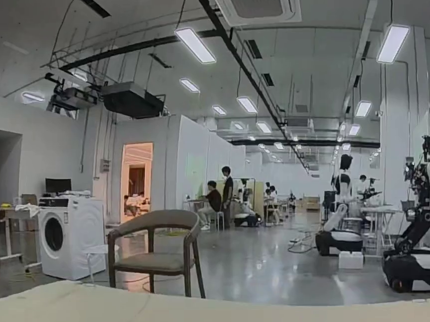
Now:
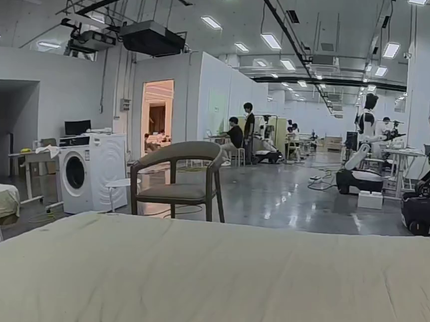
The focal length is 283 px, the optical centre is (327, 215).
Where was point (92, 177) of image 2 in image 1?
[70, 240]
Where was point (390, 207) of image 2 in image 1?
[372, 266]
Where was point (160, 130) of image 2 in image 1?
[140, 191]
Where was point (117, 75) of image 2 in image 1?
[98, 136]
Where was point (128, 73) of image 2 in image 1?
[108, 134]
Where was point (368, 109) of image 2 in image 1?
[343, 169]
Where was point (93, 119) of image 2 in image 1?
[73, 178]
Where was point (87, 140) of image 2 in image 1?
[66, 202]
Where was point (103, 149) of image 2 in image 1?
[82, 212]
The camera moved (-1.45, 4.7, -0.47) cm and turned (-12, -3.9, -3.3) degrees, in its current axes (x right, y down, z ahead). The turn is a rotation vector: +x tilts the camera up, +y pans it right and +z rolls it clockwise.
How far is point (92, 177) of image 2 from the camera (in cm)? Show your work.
Match in image 1: (70, 240)
Lens distortion: too large to triangulate
Estimated depth ≈ 216.5 cm
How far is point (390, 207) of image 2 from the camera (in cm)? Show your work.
Match in image 1: (372, 266)
Lens distortion: small
Corrected for the turn = (372, 266) rotated by (12, 3.9, 3.3) degrees = (390, 210)
Parallax in y = 210 - 207 = 3 px, too small to triangulate
Estimated depth ≈ 359.6 cm
